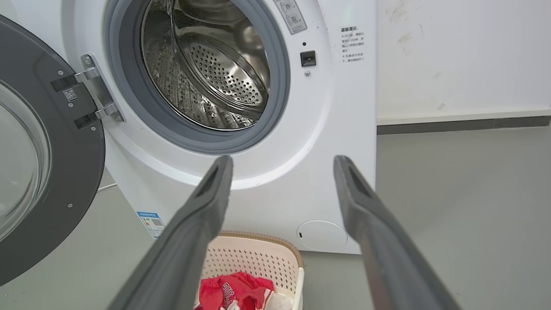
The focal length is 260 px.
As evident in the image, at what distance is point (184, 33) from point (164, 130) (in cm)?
39.7

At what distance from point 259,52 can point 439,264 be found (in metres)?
0.715

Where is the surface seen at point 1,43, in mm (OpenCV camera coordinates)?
(-410, -166, 362)

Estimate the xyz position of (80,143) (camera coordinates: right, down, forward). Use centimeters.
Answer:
(-36.2, -2.1, 47.2)

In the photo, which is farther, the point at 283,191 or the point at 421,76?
the point at 421,76

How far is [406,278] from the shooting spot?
6.2cm

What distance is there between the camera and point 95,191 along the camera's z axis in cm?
50.9

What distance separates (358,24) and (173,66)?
1.954 ft

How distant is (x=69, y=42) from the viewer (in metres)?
0.449

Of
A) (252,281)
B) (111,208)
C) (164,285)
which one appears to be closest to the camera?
(164,285)

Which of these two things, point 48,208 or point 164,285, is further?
point 48,208

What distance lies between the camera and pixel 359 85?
370 millimetres

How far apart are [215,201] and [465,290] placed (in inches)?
25.32

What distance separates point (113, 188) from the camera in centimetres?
109.7

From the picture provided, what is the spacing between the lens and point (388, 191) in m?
0.781

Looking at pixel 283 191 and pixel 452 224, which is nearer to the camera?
pixel 283 191

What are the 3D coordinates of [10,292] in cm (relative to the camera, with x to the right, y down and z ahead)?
(-78.4, 40.8, 72.7)

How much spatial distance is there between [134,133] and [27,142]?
0.177m

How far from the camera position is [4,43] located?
364 mm

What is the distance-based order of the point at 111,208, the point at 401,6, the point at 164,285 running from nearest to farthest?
1. the point at 164,285
2. the point at 401,6
3. the point at 111,208

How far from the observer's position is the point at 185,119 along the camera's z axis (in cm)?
58.5

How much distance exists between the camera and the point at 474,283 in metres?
0.519

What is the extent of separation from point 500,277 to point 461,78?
2.114ft
